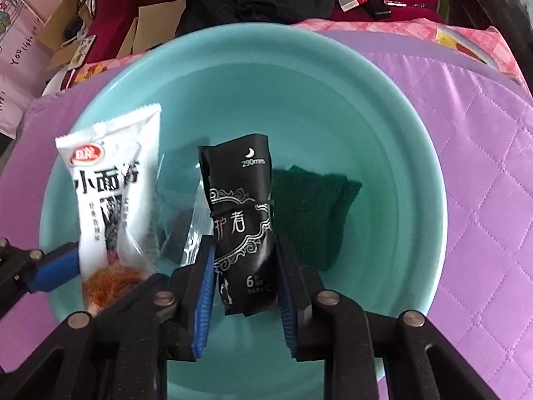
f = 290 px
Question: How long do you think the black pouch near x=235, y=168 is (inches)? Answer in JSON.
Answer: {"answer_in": 2.9}

